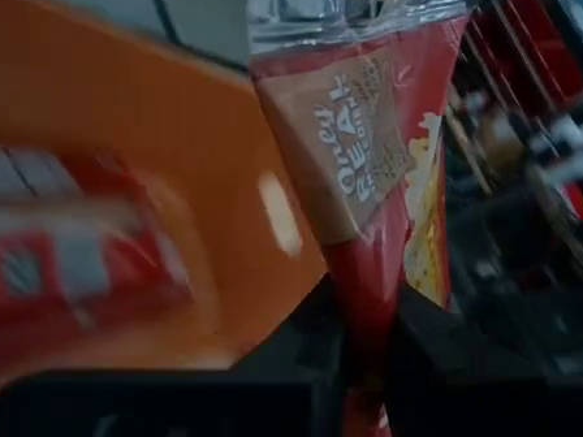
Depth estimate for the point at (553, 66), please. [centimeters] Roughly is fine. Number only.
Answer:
292
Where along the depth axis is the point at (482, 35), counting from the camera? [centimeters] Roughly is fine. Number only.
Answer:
310
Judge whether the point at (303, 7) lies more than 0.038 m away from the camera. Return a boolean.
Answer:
true
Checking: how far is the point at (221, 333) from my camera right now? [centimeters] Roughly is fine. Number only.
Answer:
34
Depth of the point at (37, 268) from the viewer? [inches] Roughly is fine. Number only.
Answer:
9
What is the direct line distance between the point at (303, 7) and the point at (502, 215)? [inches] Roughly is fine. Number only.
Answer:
100
